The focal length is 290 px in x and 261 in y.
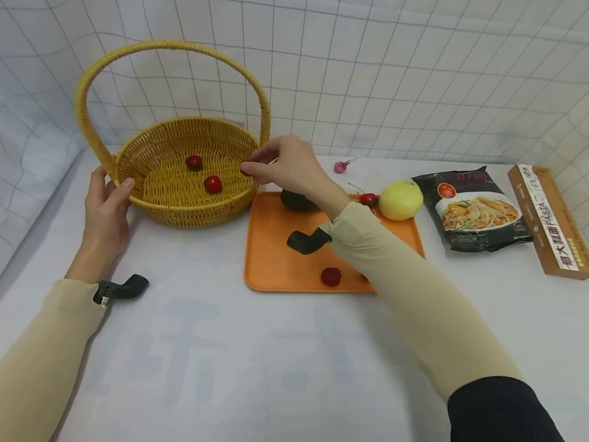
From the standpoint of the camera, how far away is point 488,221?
1.687 ft

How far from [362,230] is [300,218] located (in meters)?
0.203

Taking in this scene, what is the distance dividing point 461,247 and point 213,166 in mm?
499

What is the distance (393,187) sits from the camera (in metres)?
0.516

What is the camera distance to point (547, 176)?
0.604 m

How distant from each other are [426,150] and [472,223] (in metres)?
0.227

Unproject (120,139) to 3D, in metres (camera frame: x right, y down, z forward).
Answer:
(-0.359, -0.187, 0.615)

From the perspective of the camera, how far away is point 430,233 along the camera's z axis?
0.541m

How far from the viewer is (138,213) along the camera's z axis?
1.746ft

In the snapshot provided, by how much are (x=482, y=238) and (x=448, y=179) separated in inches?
5.51

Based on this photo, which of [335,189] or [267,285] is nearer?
[335,189]

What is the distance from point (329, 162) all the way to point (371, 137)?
0.351 feet

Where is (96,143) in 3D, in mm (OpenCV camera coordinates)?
(-280, -121, 422)

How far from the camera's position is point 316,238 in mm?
388

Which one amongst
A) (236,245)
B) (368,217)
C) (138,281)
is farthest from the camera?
(236,245)

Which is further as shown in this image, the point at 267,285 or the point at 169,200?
the point at 169,200

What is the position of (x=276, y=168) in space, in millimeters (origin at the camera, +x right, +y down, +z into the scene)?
(-23, -74, 374)

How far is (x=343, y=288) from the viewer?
0.457 meters

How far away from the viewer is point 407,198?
1.671 ft

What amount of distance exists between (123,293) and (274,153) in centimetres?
31.3

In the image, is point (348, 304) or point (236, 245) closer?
point (348, 304)

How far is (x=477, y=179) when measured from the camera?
55.4cm

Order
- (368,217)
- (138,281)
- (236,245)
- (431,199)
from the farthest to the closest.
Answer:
(431,199) > (236,245) > (138,281) > (368,217)
